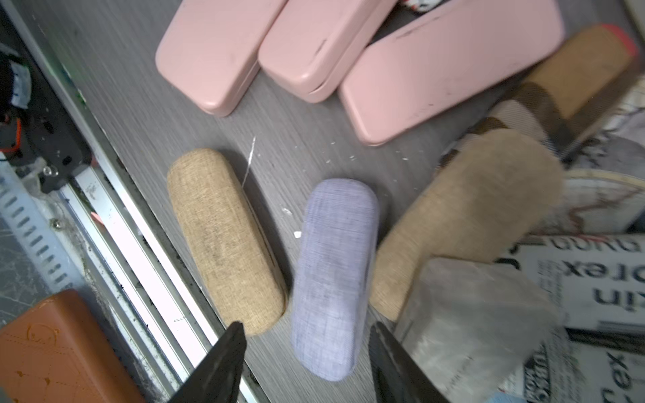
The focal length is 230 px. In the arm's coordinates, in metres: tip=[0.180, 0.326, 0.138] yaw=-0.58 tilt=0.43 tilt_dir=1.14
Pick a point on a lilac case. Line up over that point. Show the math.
Lilac case: pixel (335, 272)
Spot straight below the gripper: (323, 266)
Error right in the image: about 0.010 m
Error up in the image: about -0.002 m
Image right, in the arm's axes = (cos(yaw), sin(yaw)) = (cos(-0.58), sin(-0.58)) = (0.836, -0.548)
Image up, in the arm's axes = (-sin(yaw), cos(yaw)) = (0.548, 0.836)
Move = error right * image right + error up * image up = 0.010 * (0.836, -0.548) + (-0.002) * (0.548, 0.836) = (0.007, -0.007) m
Target = tip + move = (0.180, 0.326) + (0.007, -0.007) = (0.187, 0.319) m
Distance to move = sqrt(0.007^2 + (-0.007)^2) = 0.010 m
Lined up before the move (within 0.02 m)? 0.010 < 0.02, so yes
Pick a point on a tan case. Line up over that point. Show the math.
Tan case: pixel (223, 237)
Spot straight below the gripper: (323, 266)
Error right in the image: about -0.084 m
Error up in the image: about 0.020 m
Image right, in the arm's axes = (cos(yaw), sin(yaw)) = (cos(-0.58), sin(-0.58)) = (0.836, -0.548)
Image up, in the arm's axes = (-sin(yaw), cos(yaw)) = (0.548, 0.836)
Move = error right * image right + error up * image up = -0.084 * (0.836, -0.548) + 0.020 * (0.548, 0.836) = (-0.059, 0.063) m
Target = tip + move = (0.180, 0.326) + (-0.059, 0.063) = (0.121, 0.389) m
Distance to move = sqrt((-0.059)^2 + 0.063^2) = 0.086 m
Lined up before the move (within 0.02 m)? 0.086 >= 0.02, so no
